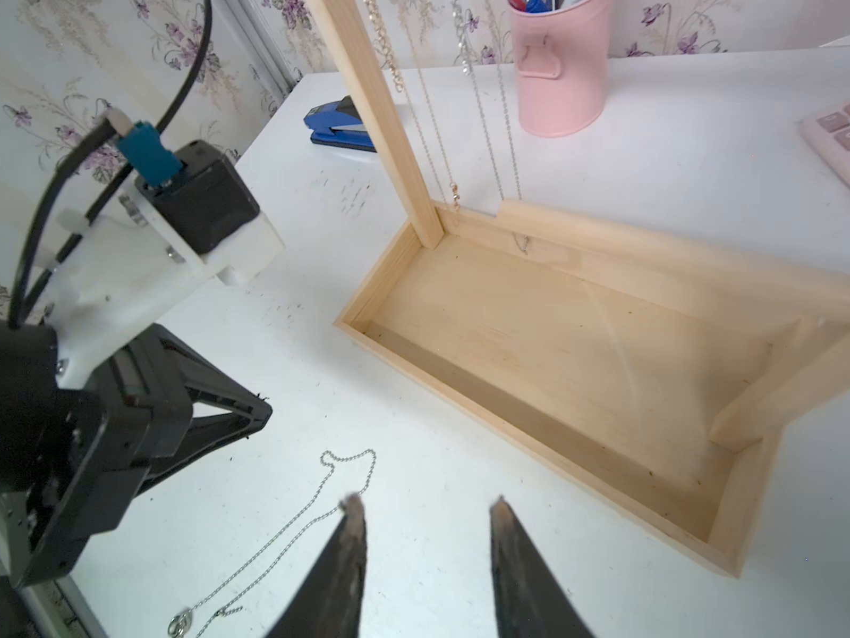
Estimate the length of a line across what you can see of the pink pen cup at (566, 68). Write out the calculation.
Real span ≈ 8.4 cm
Edges: (517, 72), (606, 65)
Apparent span = sqrt((606 - 517)^2 + (72 - 65)^2) = 89 px
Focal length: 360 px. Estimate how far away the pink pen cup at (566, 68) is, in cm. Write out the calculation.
Distance from the camera = focal length * real span / apparent span = 360 * 8.4 / 89 = 34.0 cm
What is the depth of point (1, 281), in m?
0.455
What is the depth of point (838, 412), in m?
0.215
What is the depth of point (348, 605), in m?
0.077
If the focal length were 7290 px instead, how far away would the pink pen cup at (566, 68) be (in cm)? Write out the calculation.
Distance from the camera = focal length * real span / apparent span = 7290 * 8.4 / 89 = 688.0 cm
